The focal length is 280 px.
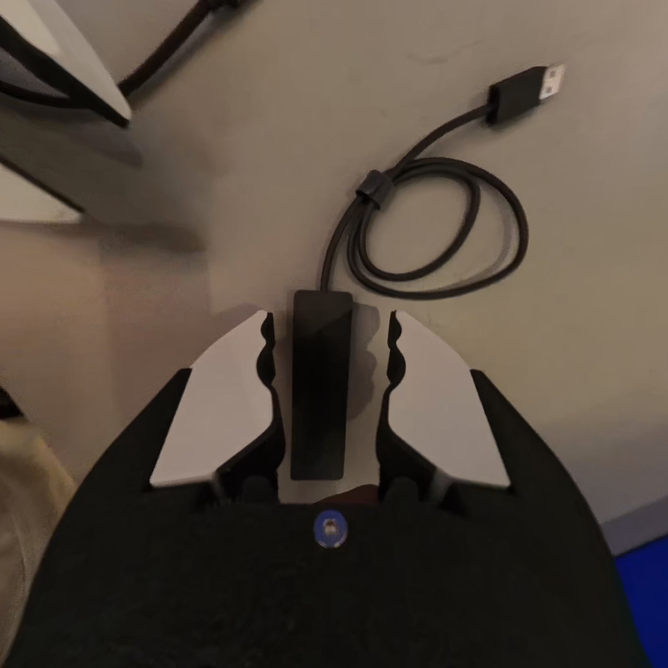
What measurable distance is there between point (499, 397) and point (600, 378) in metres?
0.15

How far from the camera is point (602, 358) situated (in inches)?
6.81

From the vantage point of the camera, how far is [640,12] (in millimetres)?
144

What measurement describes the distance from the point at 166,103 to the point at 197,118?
16mm

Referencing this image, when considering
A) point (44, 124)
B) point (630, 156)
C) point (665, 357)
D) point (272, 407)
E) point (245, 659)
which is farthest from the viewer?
point (665, 357)

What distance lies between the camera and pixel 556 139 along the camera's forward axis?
0.15m

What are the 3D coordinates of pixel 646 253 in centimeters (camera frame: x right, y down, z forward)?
(18.3, -4.7, 16.4)

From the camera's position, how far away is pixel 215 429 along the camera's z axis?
0.07 meters

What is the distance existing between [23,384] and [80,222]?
0.09 metres

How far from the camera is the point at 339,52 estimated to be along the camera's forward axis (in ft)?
0.45

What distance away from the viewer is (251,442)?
6.7 centimetres

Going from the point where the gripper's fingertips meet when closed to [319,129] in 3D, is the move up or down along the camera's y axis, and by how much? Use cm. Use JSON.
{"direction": "up", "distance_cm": 9.4}

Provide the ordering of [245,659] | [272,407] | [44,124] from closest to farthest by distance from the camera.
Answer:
[245,659], [272,407], [44,124]

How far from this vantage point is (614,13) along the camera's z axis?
143mm

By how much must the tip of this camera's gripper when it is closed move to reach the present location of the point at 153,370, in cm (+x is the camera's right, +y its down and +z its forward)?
(-9.9, 3.0, 1.2)

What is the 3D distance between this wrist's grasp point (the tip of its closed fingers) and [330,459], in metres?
0.08

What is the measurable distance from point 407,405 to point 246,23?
0.19 metres

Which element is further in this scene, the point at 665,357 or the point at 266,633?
the point at 665,357

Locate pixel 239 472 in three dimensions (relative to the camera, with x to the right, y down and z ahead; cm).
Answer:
(-2.2, 3.2, 6.4)

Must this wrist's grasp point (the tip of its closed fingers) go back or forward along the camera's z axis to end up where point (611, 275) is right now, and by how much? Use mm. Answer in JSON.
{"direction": "forward", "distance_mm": 21}

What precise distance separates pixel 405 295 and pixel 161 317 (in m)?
0.13

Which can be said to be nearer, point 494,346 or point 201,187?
point 201,187

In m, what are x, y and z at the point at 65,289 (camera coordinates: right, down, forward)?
(-0.139, -0.023, 0.145)

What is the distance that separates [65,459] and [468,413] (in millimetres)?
212

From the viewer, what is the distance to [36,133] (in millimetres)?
134

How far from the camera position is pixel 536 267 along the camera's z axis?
0.16 m
